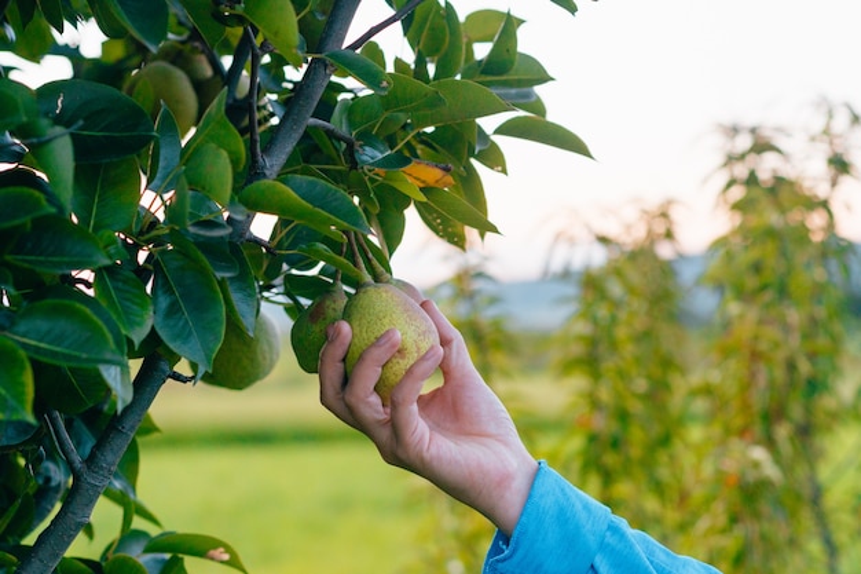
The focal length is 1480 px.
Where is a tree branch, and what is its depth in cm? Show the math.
Location: (63, 442)
Edge pixels: (48, 410), (80, 475)
Size in pixels = √((80 - 48)² + (475 - 410)²) = 72 px
Real size ≈ 5.4 cm
Depth = focal length × real size / size in pixels = 1480 × 5.4 / 72 = 111.0 cm
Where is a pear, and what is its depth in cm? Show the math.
Location: (381, 320)
Edge pixels: (372, 282), (402, 377)
Size in pixels = √((402 - 372)² + (377 - 282)²) = 100 px
Real size ≈ 7.8 cm
Depth = focal length × real size / size in pixels = 1480 × 7.8 / 100 = 115.4 cm
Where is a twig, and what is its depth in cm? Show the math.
Location: (253, 105)
Edge pixels: (249, 28), (255, 171)
Size in pixels = √((255 - 249)² + (171 - 28)²) = 143 px
Real size ≈ 10.7 cm
Depth = focal length × real size / size in pixels = 1480 × 10.7 / 143 = 110.7 cm
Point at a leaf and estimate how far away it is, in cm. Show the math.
Location: (304, 208)
Edge pixels: (242, 190), (366, 220)
Size in pixels = √((366 - 242)² + (220 - 190)²) = 128 px
Real size ≈ 9.0 cm
Depth = focal length × real size / size in pixels = 1480 × 9.0 / 128 = 104.1 cm
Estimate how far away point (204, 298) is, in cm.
104.3
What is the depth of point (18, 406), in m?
0.885
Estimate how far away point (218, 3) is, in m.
1.116
